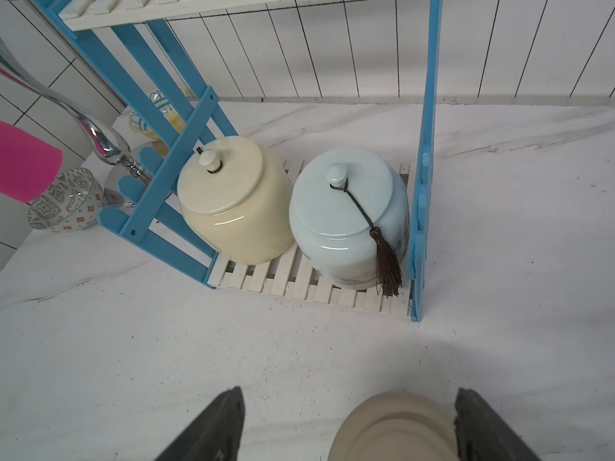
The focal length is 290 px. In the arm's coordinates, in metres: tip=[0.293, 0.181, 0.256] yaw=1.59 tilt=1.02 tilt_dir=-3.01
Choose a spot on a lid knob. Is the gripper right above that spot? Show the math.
Lid knob: at (337, 171)
Going straight down, the gripper lands at: (383, 420)
Offset right in the picture ≈ -0.027 m
Offset up in the picture ≈ 0.184 m
Picture right, in the arm's axes = (cos(yaw), sin(yaw)) = (cos(1.59), sin(1.59)) = (-0.019, 1.000)
Picture up, in the arm's axes = (-sin(yaw), cos(yaw)) = (-1.000, -0.019)
Move = offset right · picture right + offset up · picture up = -0.027 · (-0.019, 1.000) + 0.184 · (-1.000, -0.019) = (-0.183, -0.030) m
New position = tip + move = (0.293, 0.181) + (-0.183, -0.030) = (0.110, 0.151) m
Distance to move = √((-0.183)² + (-0.030)²) = 0.185 m
Lined up (within 0.02 m)? 0.185 ≥ 0.02, so no
